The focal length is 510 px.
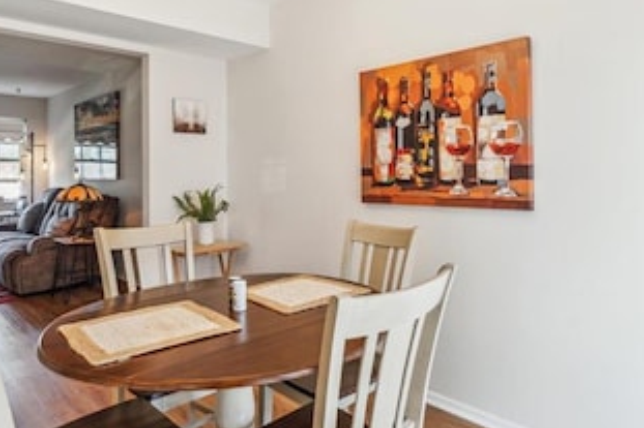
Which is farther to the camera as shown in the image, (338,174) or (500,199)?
(338,174)

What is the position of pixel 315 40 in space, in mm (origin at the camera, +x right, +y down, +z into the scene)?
(-23, -1152, 3269)

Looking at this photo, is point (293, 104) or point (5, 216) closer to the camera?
point (293, 104)

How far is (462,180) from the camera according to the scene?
244 centimetres

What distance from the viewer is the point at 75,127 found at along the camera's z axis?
6505mm

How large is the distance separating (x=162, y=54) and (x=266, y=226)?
1.50 meters

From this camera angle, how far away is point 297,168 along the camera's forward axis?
11.5ft

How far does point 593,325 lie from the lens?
2.04 metres

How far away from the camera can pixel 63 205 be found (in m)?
5.72

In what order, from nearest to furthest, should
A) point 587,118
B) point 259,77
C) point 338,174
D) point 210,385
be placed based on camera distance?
point 210,385, point 587,118, point 338,174, point 259,77

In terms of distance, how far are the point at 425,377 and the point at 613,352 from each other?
111cm

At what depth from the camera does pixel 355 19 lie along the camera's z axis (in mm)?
2975

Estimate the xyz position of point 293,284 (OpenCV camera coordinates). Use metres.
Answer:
(-0.11, 0.29, 2.20)

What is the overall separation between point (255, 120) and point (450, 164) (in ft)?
6.04

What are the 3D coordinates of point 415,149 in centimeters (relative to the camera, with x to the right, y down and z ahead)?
(51, -35, 264)

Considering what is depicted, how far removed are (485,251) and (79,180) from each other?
5.56m

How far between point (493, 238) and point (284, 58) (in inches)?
79.1

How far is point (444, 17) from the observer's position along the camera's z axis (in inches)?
97.8

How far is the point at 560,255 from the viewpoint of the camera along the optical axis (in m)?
2.12

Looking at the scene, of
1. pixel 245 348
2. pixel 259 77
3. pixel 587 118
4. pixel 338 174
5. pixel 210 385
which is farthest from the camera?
pixel 259 77

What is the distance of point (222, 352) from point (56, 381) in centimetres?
218

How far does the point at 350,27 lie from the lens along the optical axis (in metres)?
3.01

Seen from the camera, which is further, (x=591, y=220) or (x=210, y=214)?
(x=210, y=214)
